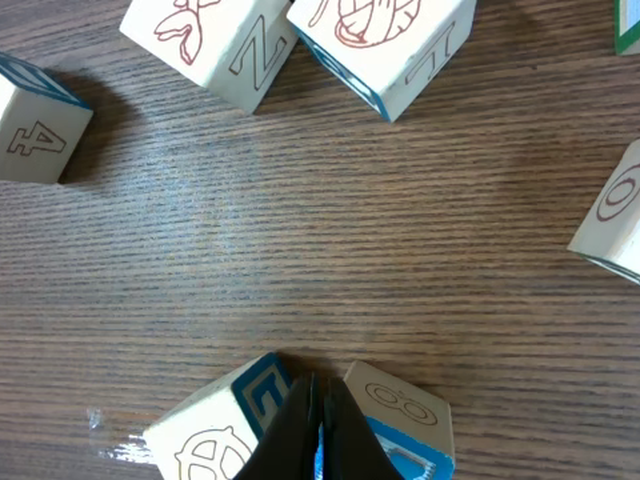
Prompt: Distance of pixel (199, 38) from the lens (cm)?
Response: About 10.1 centimetres

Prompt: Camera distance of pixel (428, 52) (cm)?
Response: About 9.4 centimetres

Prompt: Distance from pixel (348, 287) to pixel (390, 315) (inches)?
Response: About 0.6 inches

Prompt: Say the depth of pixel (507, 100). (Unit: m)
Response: About 0.112 metres

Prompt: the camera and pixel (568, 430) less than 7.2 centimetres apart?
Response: No

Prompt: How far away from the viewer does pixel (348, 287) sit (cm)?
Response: About 12.5 centimetres

